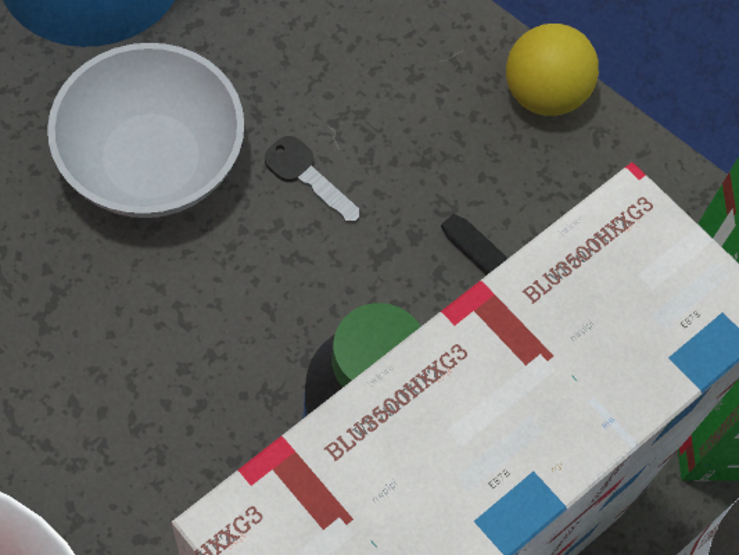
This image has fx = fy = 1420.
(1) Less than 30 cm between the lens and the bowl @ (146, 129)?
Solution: no
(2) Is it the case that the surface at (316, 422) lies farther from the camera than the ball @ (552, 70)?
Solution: no
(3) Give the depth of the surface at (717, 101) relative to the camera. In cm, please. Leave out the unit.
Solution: 142.5
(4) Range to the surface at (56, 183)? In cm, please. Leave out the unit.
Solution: 61.2
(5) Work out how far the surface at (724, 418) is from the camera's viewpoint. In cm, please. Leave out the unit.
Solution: 52.0
